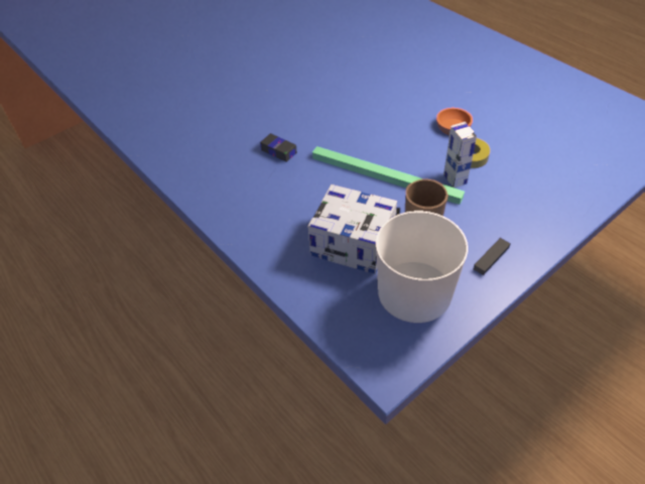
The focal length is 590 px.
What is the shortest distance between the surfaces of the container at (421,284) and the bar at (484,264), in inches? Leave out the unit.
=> 2
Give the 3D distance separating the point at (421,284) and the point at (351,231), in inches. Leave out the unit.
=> 6
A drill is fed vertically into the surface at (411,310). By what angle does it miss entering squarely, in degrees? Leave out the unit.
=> 86
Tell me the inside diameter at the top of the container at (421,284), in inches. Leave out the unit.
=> 5
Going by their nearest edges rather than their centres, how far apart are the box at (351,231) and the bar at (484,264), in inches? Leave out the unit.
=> 5
